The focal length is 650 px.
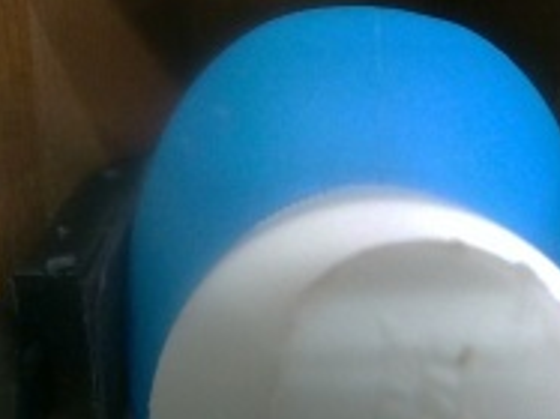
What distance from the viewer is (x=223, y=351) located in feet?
0.192

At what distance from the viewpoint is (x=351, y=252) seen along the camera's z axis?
0.058m

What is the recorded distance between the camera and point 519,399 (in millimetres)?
57

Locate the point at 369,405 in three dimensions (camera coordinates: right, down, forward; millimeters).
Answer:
(8, 17, 58)

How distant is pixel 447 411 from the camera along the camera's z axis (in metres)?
0.058

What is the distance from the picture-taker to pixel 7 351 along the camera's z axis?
0.211 feet

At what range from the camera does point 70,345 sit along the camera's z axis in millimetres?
70

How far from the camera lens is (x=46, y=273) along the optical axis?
2.66 inches

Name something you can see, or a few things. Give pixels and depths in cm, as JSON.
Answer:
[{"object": "white cap", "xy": [366, 294], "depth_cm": 5.7}]

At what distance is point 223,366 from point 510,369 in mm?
25

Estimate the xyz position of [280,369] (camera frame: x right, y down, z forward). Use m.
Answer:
(0.000, 0.014, 0.058)

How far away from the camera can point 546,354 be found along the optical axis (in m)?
0.057
